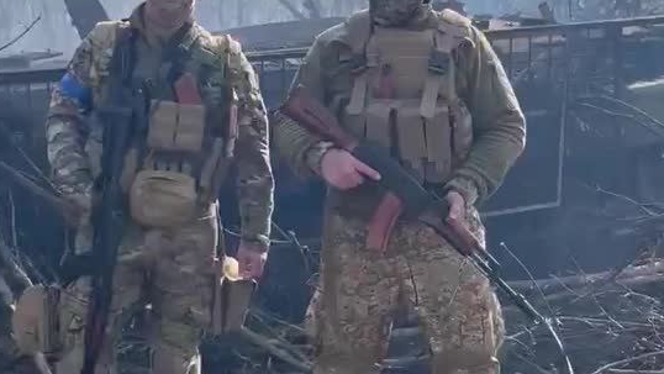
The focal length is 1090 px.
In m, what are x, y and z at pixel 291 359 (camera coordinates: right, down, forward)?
(-0.18, 0.76, 4.79)

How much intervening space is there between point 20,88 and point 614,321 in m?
3.36

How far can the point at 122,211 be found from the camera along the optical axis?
3.53 meters

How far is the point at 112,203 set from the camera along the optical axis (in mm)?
3495

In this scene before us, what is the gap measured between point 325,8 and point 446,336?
80.0ft

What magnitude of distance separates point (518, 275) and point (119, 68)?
3.80 m

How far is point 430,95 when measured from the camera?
133 inches

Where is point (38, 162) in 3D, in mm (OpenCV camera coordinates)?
(-1528, -129, 5679)

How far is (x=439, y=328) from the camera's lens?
3.40 m

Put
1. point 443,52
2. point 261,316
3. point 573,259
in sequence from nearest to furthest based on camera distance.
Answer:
point 443,52, point 261,316, point 573,259

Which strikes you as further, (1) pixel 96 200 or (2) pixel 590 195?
(2) pixel 590 195

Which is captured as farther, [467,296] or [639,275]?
[639,275]

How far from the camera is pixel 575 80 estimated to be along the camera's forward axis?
7.26 m

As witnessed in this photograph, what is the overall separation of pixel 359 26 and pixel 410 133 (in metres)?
0.38

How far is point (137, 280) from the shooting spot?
3.60 m

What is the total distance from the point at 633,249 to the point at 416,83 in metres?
3.98

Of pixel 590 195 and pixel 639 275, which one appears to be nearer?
pixel 639 275

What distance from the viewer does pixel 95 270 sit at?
3463 millimetres

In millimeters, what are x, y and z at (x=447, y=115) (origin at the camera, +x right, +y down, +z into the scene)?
(361, -224, 3401)

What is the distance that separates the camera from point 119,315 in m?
3.54

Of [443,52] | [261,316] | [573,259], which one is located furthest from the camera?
[573,259]

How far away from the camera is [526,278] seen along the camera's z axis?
21.8ft

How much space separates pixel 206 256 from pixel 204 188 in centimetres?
23
